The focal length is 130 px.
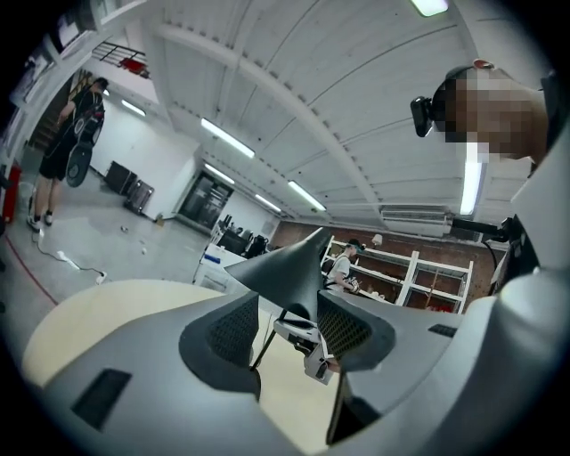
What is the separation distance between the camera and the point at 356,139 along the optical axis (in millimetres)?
1524

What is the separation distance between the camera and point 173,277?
1.545 metres

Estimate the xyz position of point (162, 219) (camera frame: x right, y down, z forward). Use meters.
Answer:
(-3.710, -0.220, 3.167)

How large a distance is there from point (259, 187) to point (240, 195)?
0.791 meters

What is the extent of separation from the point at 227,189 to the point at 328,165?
3999 millimetres

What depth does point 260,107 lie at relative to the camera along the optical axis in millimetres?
1642

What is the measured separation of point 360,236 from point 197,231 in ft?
18.073

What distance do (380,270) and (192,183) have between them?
21.084 feet

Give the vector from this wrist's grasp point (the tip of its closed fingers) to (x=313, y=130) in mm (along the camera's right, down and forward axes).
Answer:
(327, -1310, 1409)

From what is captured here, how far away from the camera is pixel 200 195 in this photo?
14.491ft

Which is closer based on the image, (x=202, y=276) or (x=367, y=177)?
(x=202, y=276)

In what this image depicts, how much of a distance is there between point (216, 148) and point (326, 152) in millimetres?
3285

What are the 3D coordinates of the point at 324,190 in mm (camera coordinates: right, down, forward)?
(926, -914, 3214)

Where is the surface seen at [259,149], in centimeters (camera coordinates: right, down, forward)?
(-61.8, -174.4, 274.3)

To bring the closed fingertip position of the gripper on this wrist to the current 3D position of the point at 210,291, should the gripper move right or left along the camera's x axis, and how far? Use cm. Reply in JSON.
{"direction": "left", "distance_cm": 43.4}

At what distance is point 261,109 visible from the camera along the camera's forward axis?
167.3 cm

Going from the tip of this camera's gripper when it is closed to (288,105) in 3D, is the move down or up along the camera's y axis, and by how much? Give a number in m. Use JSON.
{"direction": "up", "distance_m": 1.519}

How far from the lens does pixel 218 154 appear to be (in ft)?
12.487

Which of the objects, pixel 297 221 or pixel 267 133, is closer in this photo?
pixel 267 133

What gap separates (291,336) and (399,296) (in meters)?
2.440

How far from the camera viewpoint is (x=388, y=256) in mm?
2154

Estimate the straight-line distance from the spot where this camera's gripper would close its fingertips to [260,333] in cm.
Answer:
59.7

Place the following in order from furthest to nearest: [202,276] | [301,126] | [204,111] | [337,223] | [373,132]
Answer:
1. [337,223]
2. [204,111]
3. [301,126]
4. [373,132]
5. [202,276]

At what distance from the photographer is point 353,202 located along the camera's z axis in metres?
3.078

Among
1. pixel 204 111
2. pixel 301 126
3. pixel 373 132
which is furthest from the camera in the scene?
pixel 204 111

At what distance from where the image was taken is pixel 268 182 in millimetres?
4282
